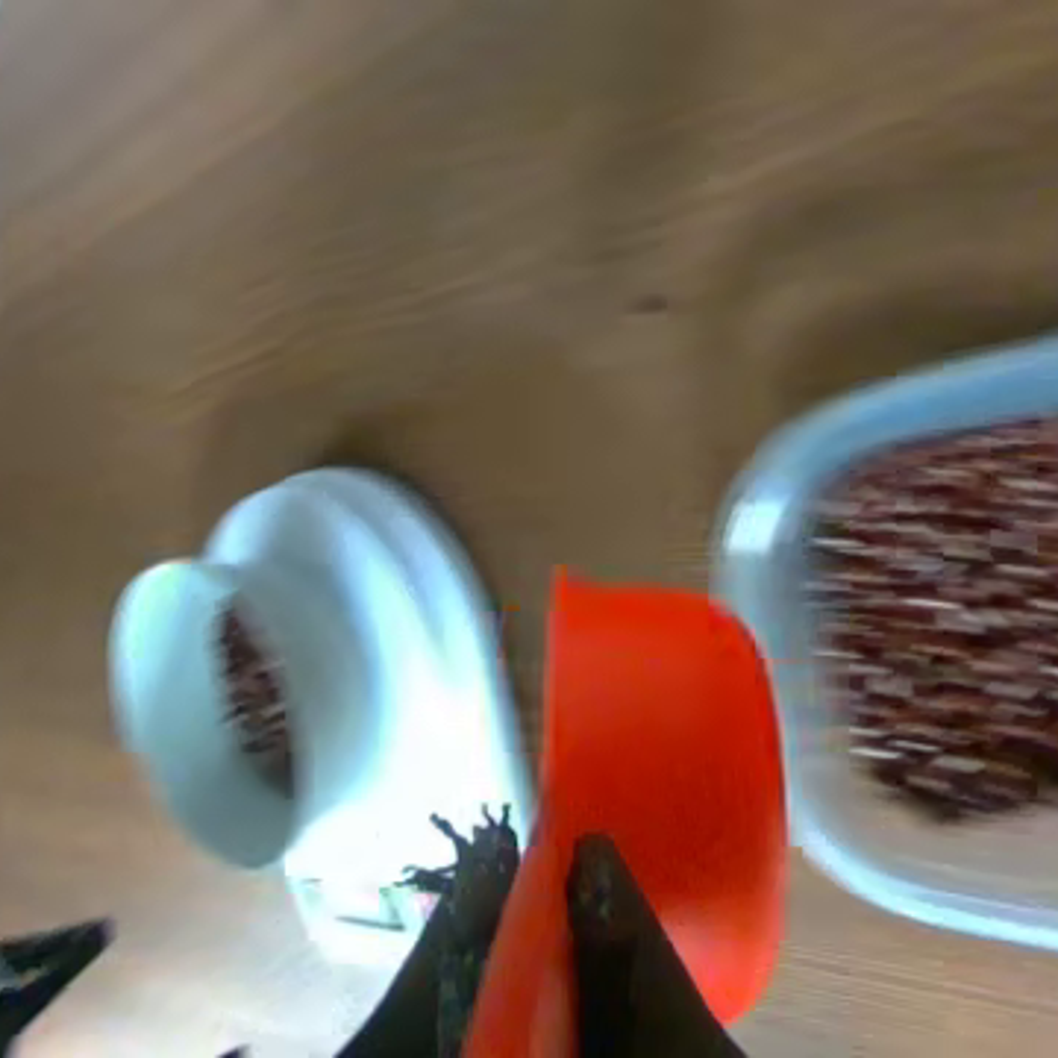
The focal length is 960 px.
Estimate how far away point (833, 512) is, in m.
0.228
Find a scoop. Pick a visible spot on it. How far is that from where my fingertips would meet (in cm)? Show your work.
Where the fingertips would meet: pixel (557, 877), depth ≈ 9.5 cm
Scoop: pixel (662, 753), depth ≈ 11.1 cm
Ahead = object depth - fingertip depth = 11.1 - 9.5 = 1.6 cm
Right of the fingertips ≈ 1.2 cm
Down from the fingertips ≈ -0.8 cm
Straight-line distance = √(ahead² + right² + down²) = √(1.6² + 1.2² + (-0.8)²) = 2.2 cm
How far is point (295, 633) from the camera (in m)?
0.326
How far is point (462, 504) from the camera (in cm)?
37.5
